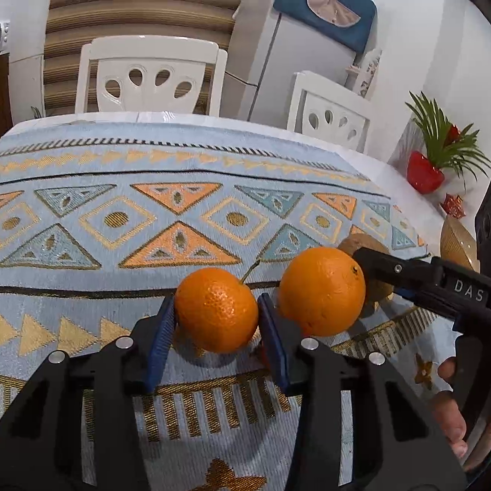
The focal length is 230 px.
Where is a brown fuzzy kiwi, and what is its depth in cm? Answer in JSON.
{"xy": [378, 290], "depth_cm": 14.3}
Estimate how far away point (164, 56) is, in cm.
41.9
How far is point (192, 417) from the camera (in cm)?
9.4
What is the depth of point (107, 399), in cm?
5.0
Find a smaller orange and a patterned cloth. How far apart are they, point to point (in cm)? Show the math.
Smaller orange: at (216, 309), depth ≈ 10.1 cm
Patterned cloth: at (61, 237), depth ≈ 14.8 cm
Difference in the image plane ≈ 12.1 cm
Depth difference = 14.8 - 10.1 = 4.7 cm
Straight-line distance = √(difference in the image plane² + depth difference²) = √(12.1² + 4.7²) = 13.0 cm
